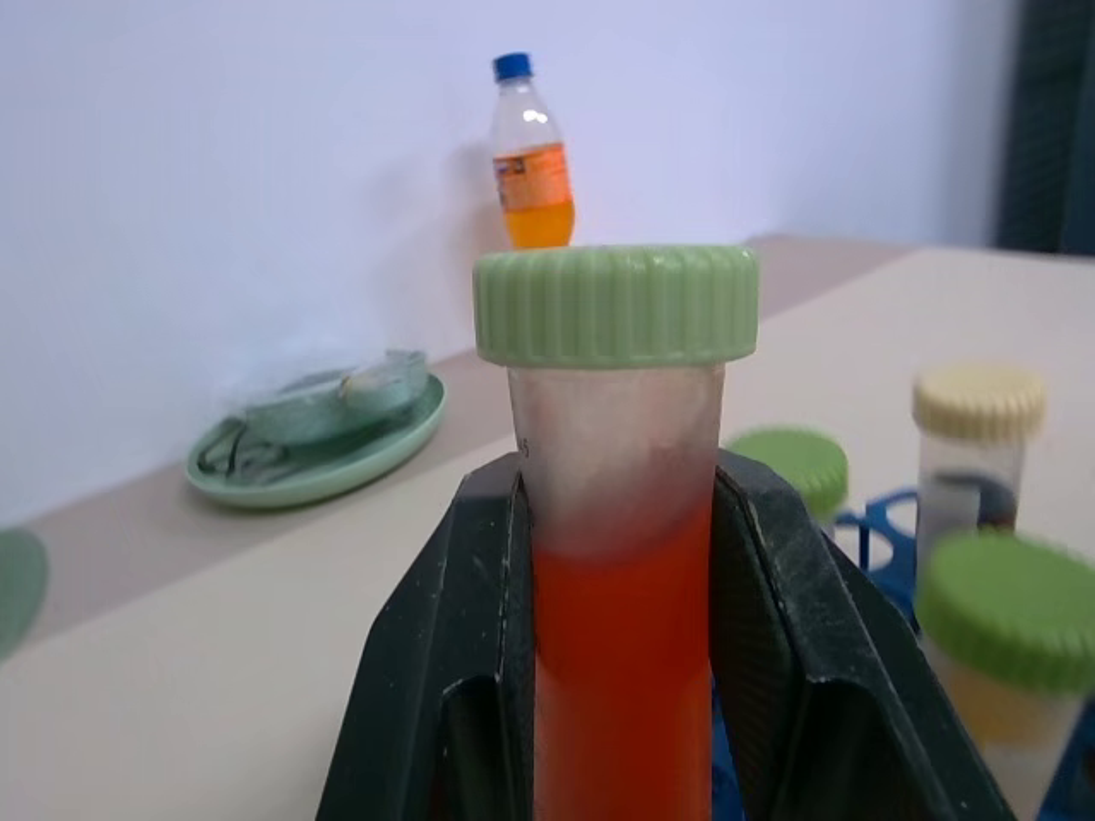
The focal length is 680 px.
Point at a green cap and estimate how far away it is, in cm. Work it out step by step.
Position in the image: (647, 307)
Edges: (476, 307), (757, 307)
Span in the image = 757 - 476 = 281 px
True span ≈ 3.1 cm
Distance = focal length × true span / span in the image = 680 × 3.1 / 281 = 7.5 cm
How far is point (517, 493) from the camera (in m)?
0.083
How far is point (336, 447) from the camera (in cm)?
48.4
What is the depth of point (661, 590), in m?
0.081
